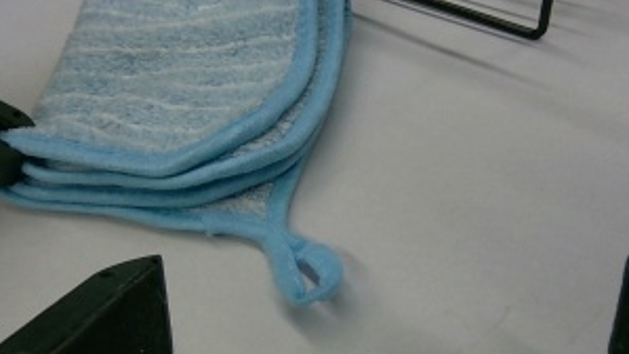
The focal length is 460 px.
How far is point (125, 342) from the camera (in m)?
0.07
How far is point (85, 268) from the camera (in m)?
0.17
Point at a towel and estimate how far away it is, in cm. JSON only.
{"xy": [184, 106], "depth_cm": 18.6}
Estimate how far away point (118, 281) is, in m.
0.08
